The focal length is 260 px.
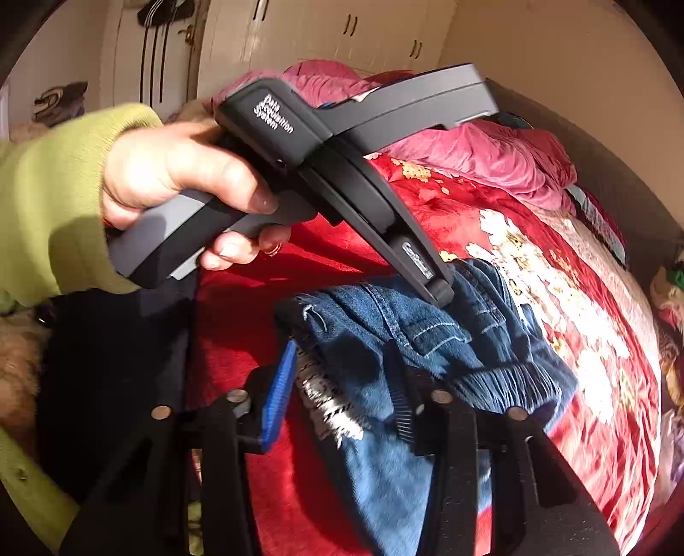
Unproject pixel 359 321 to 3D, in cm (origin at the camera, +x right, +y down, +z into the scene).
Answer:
(1.1, 2.3, 14.8)

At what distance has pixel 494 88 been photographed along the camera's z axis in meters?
1.53

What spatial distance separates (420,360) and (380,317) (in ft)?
0.11

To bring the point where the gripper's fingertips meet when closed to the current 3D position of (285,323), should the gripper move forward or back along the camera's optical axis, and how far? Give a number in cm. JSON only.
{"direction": "forward", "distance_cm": 2.4}

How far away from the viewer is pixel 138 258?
11.3 cm

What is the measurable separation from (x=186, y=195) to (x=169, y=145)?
0.091 feet

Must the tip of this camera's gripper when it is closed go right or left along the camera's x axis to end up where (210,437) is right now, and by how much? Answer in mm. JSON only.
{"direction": "left", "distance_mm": 36}

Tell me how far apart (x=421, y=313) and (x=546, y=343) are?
15.3 cm

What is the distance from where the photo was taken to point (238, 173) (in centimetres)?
9.5

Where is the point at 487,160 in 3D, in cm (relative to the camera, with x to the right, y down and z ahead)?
(39.1, -32.0, 56.2)

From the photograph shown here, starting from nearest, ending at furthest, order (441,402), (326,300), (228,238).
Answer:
1. (441,402)
2. (228,238)
3. (326,300)

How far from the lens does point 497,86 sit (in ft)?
4.94

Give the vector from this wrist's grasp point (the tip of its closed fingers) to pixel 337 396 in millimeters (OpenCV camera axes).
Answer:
(-2, 26, 5)

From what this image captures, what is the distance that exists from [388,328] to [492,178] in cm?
67.8

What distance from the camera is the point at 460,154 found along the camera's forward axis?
52.1 cm

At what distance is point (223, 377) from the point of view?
171mm

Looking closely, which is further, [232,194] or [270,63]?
[270,63]

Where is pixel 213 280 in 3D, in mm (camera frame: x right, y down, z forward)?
(-121, -1, 232)

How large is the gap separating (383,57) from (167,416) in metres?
2.80

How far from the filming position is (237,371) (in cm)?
16.8

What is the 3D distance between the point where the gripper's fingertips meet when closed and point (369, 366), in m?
0.02

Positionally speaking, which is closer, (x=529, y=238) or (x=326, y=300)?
(x=326, y=300)

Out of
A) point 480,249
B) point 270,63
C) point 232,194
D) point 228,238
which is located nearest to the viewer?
point 232,194

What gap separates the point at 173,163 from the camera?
0.09 m

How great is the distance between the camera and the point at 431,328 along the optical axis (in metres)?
0.15

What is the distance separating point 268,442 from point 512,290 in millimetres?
295
